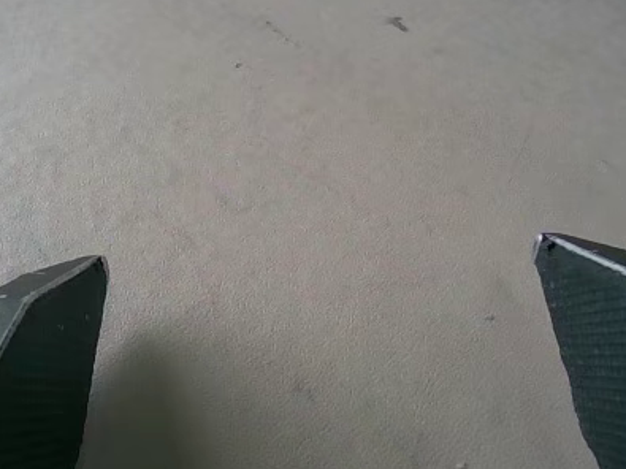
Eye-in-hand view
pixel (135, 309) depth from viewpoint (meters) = 0.111
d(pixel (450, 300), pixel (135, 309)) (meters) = 0.058
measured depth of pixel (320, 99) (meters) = 0.159
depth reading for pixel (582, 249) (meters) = 0.092
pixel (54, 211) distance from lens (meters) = 0.122
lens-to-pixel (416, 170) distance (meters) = 0.145
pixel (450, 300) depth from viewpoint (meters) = 0.120
